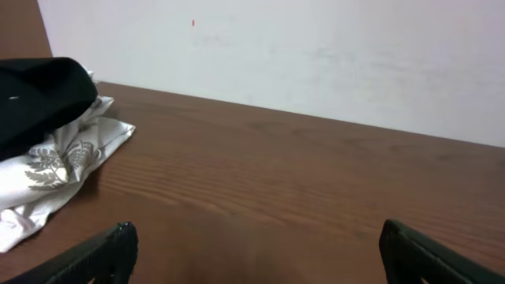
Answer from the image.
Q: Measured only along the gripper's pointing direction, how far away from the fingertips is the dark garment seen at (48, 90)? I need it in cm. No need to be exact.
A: 21
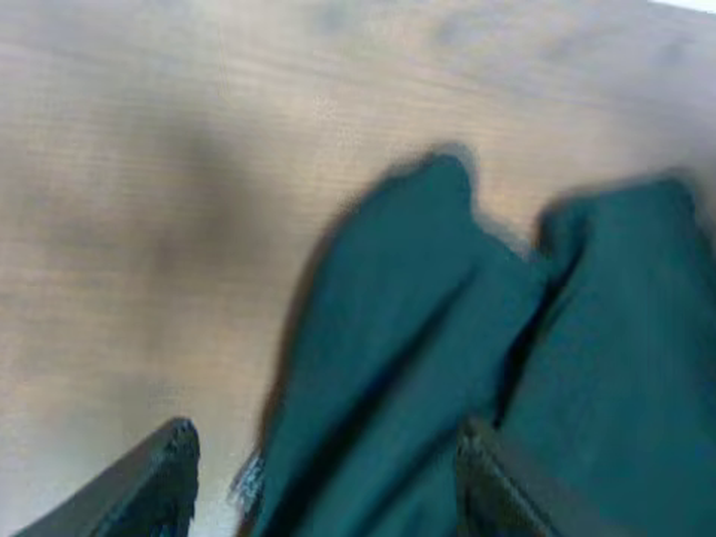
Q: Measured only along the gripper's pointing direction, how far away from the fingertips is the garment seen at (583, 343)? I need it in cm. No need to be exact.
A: 20
